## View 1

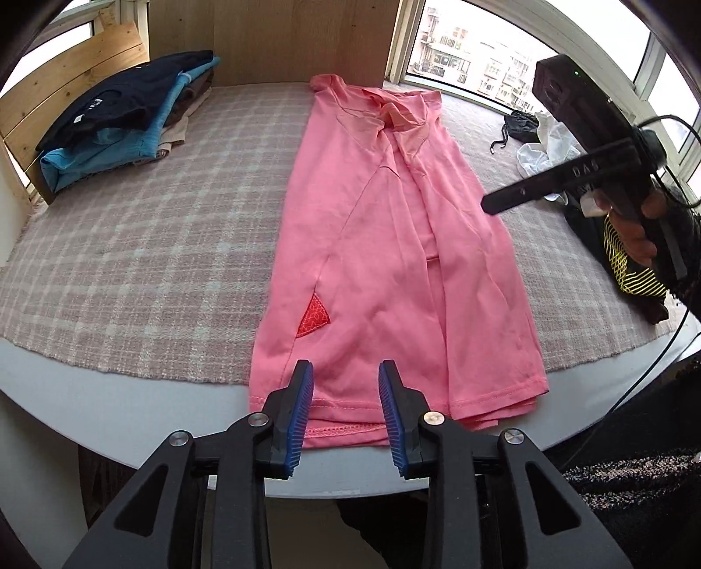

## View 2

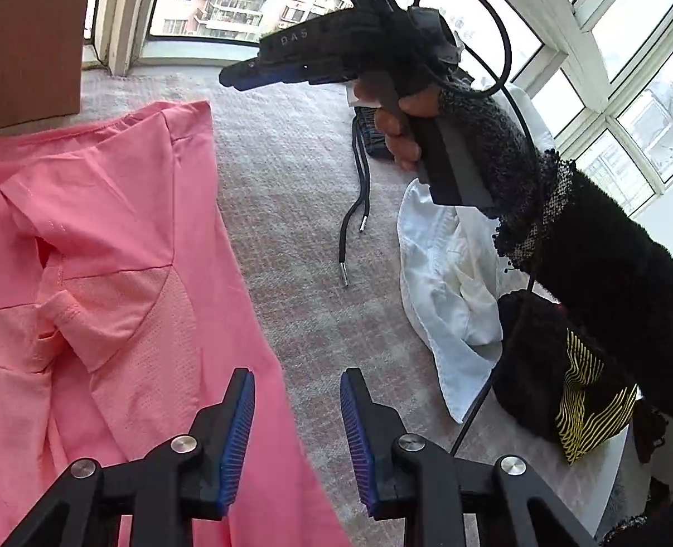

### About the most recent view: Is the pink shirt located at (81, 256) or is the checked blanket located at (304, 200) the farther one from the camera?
The checked blanket sits farther back.

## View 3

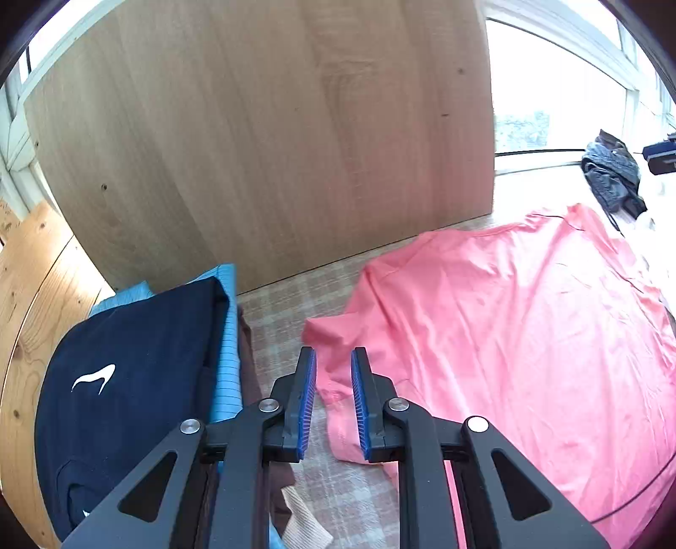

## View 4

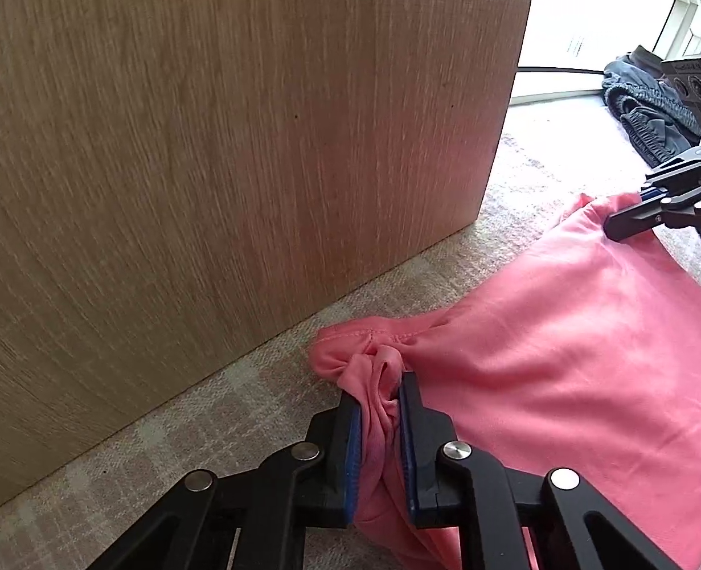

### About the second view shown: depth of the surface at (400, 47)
It's about 16.1 centimeters away.

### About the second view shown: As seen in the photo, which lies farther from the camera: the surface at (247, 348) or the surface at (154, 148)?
The surface at (154, 148) is more distant.

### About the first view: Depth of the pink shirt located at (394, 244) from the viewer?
About 22.2 centimeters from the camera.

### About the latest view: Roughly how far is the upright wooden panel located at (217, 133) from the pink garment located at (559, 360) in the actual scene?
About 15.2 centimeters, straight-line.

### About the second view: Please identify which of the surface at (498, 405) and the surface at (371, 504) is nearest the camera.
Looks like the surface at (371, 504).

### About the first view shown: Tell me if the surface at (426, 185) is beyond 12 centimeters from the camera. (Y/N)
Y.

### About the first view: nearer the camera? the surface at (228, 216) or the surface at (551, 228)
The surface at (228, 216) is nearer the lens.

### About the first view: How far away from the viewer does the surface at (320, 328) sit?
It's 17.7 centimeters away.

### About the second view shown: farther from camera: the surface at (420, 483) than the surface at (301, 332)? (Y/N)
N.

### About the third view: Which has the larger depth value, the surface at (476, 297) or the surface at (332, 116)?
It would be the surface at (476, 297).

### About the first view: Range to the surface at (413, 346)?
About 18.1 centimeters.

